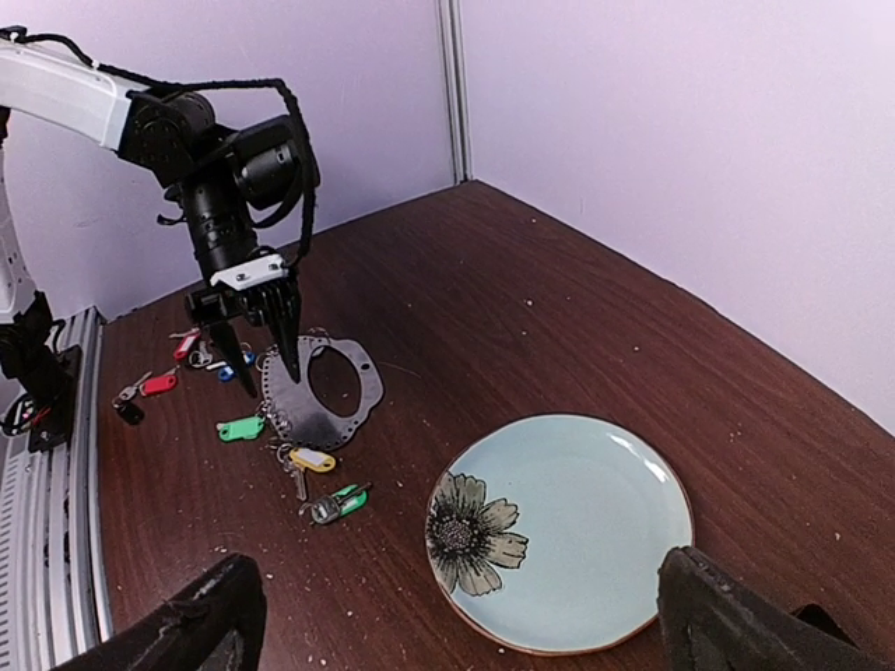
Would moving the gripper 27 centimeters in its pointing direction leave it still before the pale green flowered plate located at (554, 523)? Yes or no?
No.
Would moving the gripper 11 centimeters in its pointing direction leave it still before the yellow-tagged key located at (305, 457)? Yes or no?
Yes.
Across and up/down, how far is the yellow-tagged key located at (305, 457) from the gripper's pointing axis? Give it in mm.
132 millimeters to the left and 171 millimeters down.
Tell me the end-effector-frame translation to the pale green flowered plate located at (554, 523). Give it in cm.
7.3 centimeters to the right, 17.4 centimeters down and 18.3 centimeters forward.
